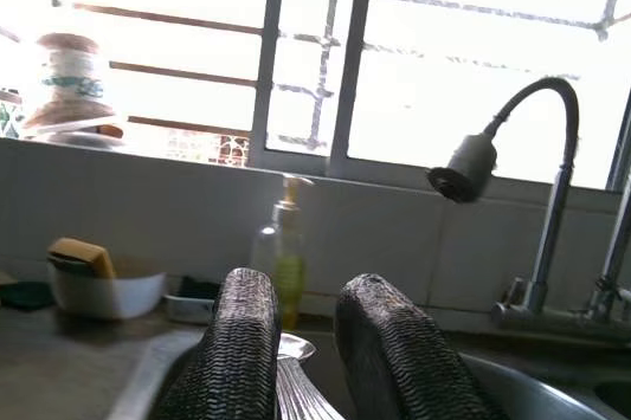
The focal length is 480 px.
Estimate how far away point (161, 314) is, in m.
0.600
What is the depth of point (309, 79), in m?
0.745
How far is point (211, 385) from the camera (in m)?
0.062
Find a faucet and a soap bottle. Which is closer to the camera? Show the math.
Faucet: at (459, 181), depth ≈ 43.9 cm
Soap bottle: at (278, 241), depth ≈ 59.6 cm
Depths: 43.9 < 59.6
Closer to the camera: faucet
